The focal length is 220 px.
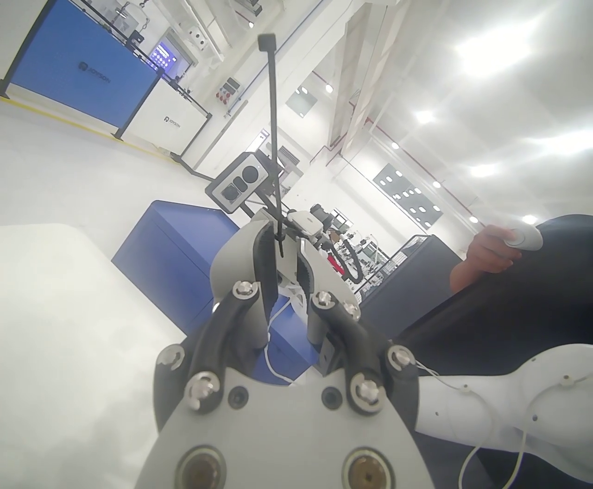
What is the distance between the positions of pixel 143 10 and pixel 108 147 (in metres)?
2.840

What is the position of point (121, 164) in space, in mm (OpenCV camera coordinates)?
(-2047, -988, 2637)

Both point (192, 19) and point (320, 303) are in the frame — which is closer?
point (320, 303)

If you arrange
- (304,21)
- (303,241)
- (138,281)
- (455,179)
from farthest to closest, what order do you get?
(455,179) → (304,21) → (138,281) → (303,241)

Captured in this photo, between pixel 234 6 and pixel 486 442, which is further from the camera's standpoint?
pixel 234 6

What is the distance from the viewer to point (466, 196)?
224.04 inches

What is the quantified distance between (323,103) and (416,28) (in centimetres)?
292.7

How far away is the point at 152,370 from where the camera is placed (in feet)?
1.379

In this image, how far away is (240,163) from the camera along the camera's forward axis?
232 millimetres

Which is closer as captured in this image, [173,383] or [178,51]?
[173,383]

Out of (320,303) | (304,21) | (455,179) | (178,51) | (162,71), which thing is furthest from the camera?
(455,179)

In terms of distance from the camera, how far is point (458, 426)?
0.877ft

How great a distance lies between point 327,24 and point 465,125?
3272 millimetres

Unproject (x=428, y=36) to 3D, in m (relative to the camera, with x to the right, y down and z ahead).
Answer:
(2.425, -3.580, 3.500)

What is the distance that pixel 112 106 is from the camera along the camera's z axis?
8.967 ft

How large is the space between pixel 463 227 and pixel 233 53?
7.180 meters

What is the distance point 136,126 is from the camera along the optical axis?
3.231 metres

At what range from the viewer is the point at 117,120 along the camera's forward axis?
2.937 meters

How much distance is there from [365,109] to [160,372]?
23.138 feet

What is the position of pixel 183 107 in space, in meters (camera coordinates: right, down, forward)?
(-1.738, -2.276, 3.575)

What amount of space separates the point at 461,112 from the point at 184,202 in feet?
17.530

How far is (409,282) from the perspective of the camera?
183.8 cm

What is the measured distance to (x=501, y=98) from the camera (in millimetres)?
3386
